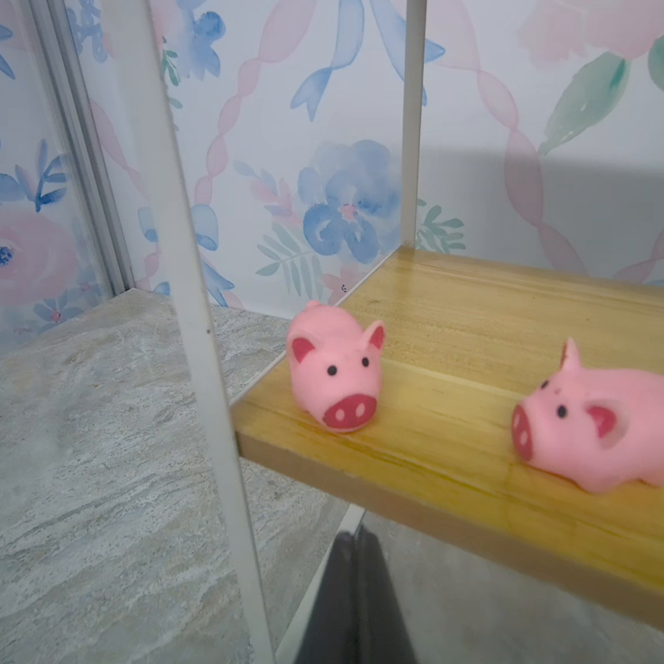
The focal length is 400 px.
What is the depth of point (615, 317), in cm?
20.1
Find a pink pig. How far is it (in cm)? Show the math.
Pixel: (607, 426)
Edges: (583, 488), (629, 369)
Span in the image = √((629 − 583)² + (488 − 369)²) = 128 px
True span ≈ 3.4 cm
Depth = focal length × true span ÷ span in the image = 400 × 3.4 ÷ 128 = 10.6 cm
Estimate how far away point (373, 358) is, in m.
0.128
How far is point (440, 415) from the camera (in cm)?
13.7
